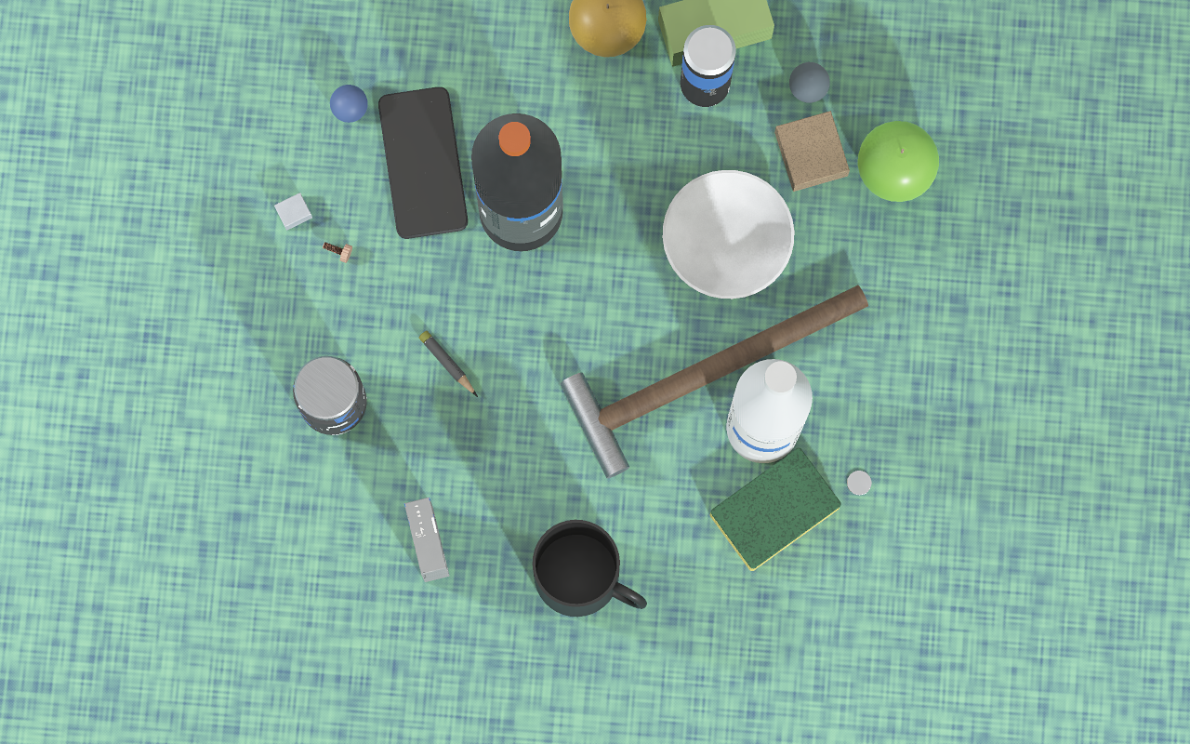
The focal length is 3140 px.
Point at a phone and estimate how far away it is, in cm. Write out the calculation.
Position in the image: (423, 163)
Edge pixels: (412, 90), (433, 234)
Span in the image = √((433 - 412)² + (234 - 90)²) = 146 px
Physical span ≈ 15.7 cm
Distance from the camera = focal length · physical span / span in the image = 3140 · 15.7 / 146 = 337.7 cm
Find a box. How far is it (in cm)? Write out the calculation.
Position in the image: (427, 539)
Edge pixels: (417, 501), (436, 578)
Span in the image = √((436 - 417)² + (578 - 501)²) = 79 px
Physical span ≈ 8.1 cm
Distance from the camera = focal length · physical span / span in the image = 3140 · 8.1 / 79 = 321.9 cm
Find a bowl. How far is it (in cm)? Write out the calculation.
Position in the image: (728, 234)
Edge pixels: (663, 234), (793, 234)
Span in the image = 793 - 663 = 130 px
Physical span ≈ 13.6 cm
Distance from the camera = focal length · physical span / span in the image = 3140 · 13.6 / 130 = 328.5 cm
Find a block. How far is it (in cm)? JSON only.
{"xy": [293, 211], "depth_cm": 328.3}
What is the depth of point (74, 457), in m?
3.26
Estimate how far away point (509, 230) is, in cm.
319.9
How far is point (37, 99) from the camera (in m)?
3.32
